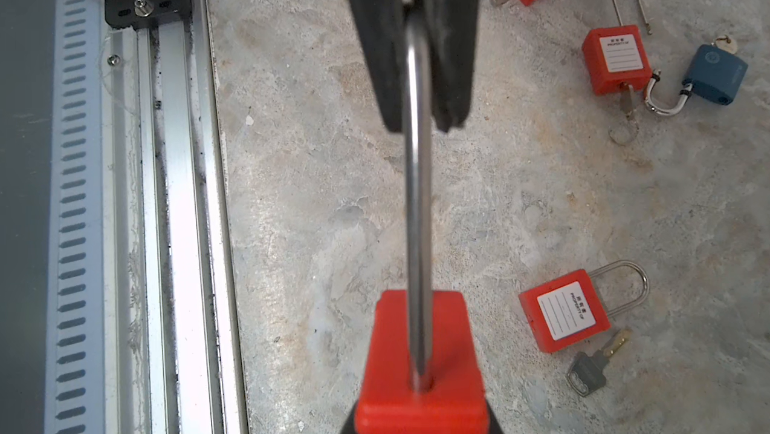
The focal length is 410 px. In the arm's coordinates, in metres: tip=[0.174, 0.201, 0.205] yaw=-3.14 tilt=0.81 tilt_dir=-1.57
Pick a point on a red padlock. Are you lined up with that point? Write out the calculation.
Red padlock: pixel (420, 365)
Going straight down, the gripper lands at: (405, 423)
Gap right in the image ≈ 0.002 m
Gap up in the image ≈ 0.013 m
Image right, in the arm's axes = (cos(yaw), sin(yaw)) = (cos(-3.14), sin(-3.14)) = (-1.000, -0.002)
Image up, in the arm's axes = (-sin(yaw), cos(yaw)) = (0.002, -1.000)
Move = gap right × image right + gap up × image up = 0.002 × (-1.000, -0.002) + 0.013 × (0.002, -1.000) = (-0.002, -0.013) m
Goal = tip + move = (0.174, 0.201) + (-0.002, -0.013) = (0.172, 0.188) m
Distance to move = √((-0.002)² + (-0.013)²) = 0.013 m
Lined up (within 0.02 m)? 0.013 < 0.02, so yes
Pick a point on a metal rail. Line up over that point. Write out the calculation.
Metal rail: pixel (178, 240)
Going straight down, the gripper lands at: (405, 423)
Gap right in the image ≈ -0.171 m
Gap up in the image ≈ 0.087 m
Image right, in the arm's axes = (cos(yaw), sin(yaw)) = (cos(-3.14), sin(-3.14)) = (-1.000, -0.002)
Image up, in the arm's axes = (-sin(yaw), cos(yaw)) = (0.002, -1.000)
Move = gap right × image right + gap up × image up = -0.171 × (-1.000, -0.002) + 0.087 × (0.002, -1.000) = (0.171, -0.087) m
Goal = tip + move = (0.174, 0.201) + (0.171, -0.087) = (0.345, 0.114) m
Distance to move = √(0.171² + (-0.087)²) = 0.192 m
Lined up already (within 0.02 m)? 0.192 ≥ 0.02, so no
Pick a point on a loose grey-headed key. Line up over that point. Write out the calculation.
Loose grey-headed key: pixel (592, 368)
Going straight down, the gripper lands at: (405, 423)
Gap right in the image ≈ 0.126 m
Gap up in the image ≈ 0.001 m
Image right, in the arm's axes = (cos(yaw), sin(yaw)) = (cos(-3.14), sin(-3.14)) = (-1.000, -0.002)
Image up, in the arm's axes = (-sin(yaw), cos(yaw)) = (0.002, -1.000)
Move = gap right × image right + gap up × image up = 0.126 × (-1.000, -0.002) + 0.001 × (0.002, -1.000) = (-0.126, -0.001) m
Goal = tip + move = (0.174, 0.201) + (-0.126, -0.001) = (0.048, 0.200) m
Distance to move = √((-0.126)² + (-0.001)²) = 0.126 m
Lined up already (within 0.02 m)? 0.126 ≥ 0.02, so no
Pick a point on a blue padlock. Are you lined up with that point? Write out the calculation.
Blue padlock: pixel (714, 76)
Going straight down, the gripper lands at: (405, 423)
Gap right in the image ≈ 0.242 m
Gap up in the image ≈ 0.200 m
Image right, in the arm's axes = (cos(yaw), sin(yaw)) = (cos(-3.14), sin(-3.14)) = (-1.000, -0.002)
Image up, in the arm's axes = (-sin(yaw), cos(yaw)) = (0.002, -1.000)
Move = gap right × image right + gap up × image up = 0.242 × (-1.000, -0.002) + 0.200 × (0.002, -1.000) = (-0.242, -0.200) m
Goal = tip + move = (0.174, 0.201) + (-0.242, -0.200) = (-0.068, 0.001) m
Distance to move = √((-0.242)² + (-0.200)²) = 0.314 m
Lined up (within 0.02 m)? 0.314 ≥ 0.02, so no
